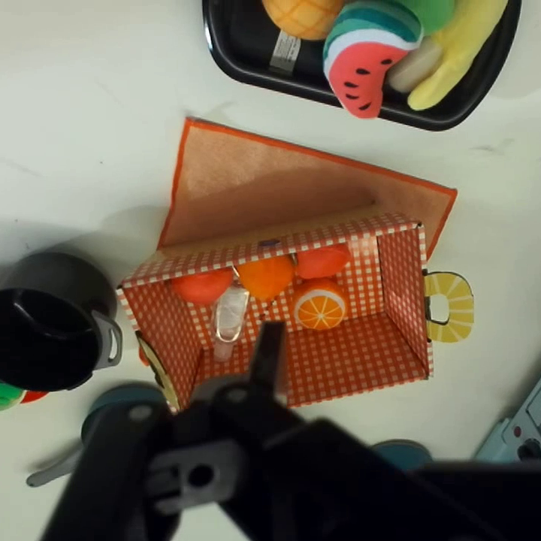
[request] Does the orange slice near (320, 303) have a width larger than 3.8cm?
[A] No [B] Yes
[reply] B
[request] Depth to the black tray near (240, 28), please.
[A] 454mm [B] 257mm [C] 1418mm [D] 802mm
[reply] A
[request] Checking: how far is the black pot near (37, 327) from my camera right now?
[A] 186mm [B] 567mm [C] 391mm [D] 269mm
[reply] B
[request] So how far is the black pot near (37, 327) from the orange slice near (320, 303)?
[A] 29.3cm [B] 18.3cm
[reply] A
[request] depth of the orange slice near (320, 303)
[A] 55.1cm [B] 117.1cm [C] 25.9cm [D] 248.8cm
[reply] A
